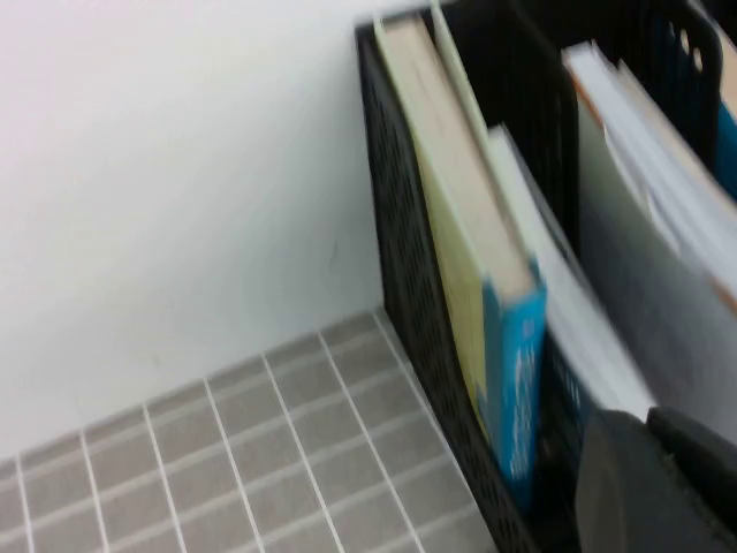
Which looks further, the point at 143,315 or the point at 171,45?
the point at 143,315

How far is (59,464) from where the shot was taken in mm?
520

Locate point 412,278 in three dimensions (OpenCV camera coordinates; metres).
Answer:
(0.031, -0.005, 0.446)

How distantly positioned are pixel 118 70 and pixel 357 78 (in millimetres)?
133

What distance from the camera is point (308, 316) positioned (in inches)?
21.87

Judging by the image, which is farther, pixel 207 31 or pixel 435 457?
pixel 435 457

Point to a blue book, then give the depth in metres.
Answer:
(511, 370), 0.336 metres

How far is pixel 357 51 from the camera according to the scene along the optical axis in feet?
1.27

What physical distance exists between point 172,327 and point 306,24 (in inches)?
9.32

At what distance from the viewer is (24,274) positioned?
1.328 ft

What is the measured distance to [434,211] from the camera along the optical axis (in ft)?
1.18

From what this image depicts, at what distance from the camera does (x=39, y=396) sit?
48.4 cm

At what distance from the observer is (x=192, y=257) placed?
1.483 ft

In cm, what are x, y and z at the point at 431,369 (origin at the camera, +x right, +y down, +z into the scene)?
(4.7, 5.9, 48.9)

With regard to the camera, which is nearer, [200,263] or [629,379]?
[629,379]

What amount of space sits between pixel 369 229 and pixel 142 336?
177 millimetres

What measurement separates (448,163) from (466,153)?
10 millimetres

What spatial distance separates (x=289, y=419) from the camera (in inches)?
21.05
